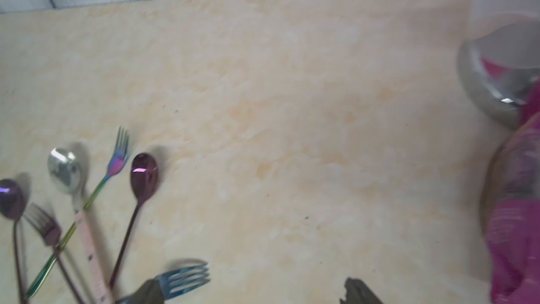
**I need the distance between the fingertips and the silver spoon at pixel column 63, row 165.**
33.8cm in a straight line.

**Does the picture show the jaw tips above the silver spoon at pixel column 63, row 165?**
No.

